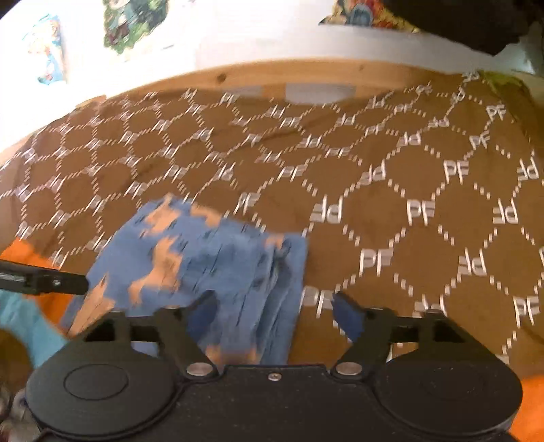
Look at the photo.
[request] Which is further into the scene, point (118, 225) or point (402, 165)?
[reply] Point (118, 225).
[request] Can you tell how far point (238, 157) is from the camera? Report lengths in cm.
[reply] 39 centimeters.
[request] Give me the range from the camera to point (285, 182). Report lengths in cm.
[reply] 31 centimeters.
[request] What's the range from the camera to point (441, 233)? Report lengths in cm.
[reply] 22 centimeters.
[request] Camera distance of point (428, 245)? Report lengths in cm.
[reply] 22 centimeters.
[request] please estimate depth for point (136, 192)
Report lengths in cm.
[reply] 36 centimeters.
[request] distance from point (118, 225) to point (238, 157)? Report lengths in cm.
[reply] 22 centimeters.
